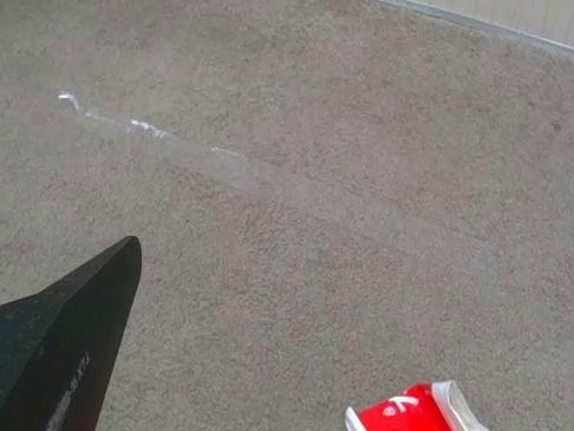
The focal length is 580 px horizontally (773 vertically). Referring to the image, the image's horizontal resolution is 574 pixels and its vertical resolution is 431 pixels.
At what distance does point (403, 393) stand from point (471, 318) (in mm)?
113

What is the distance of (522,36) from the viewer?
0.913 metres

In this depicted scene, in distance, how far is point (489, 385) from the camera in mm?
482

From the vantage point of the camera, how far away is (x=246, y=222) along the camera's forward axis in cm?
59.4

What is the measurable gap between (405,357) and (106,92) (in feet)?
1.461

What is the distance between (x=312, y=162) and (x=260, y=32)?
25.0 cm

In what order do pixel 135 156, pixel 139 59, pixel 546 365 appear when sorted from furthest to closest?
pixel 139 59 > pixel 135 156 > pixel 546 365

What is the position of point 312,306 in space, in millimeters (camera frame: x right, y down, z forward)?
(24, 62, 527)

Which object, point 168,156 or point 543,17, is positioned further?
point 543,17

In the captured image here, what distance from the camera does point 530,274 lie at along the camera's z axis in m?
0.570

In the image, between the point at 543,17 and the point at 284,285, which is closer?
the point at 284,285

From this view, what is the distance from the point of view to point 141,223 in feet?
1.913

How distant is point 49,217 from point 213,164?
17.1cm

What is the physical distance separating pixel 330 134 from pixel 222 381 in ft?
1.013

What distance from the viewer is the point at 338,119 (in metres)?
0.722

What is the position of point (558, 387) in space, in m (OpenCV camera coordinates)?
(0.237, 0.113, 0.484)

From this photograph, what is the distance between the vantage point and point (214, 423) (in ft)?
1.463

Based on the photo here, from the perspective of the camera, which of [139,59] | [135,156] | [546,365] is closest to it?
[546,365]

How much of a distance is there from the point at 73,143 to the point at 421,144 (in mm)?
402

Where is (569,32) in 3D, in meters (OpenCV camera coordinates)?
(0.449, -0.218, 0.887)

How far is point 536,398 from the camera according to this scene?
47.6 centimetres

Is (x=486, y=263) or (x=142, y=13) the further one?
(x=142, y=13)

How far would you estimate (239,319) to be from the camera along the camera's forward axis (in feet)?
1.684
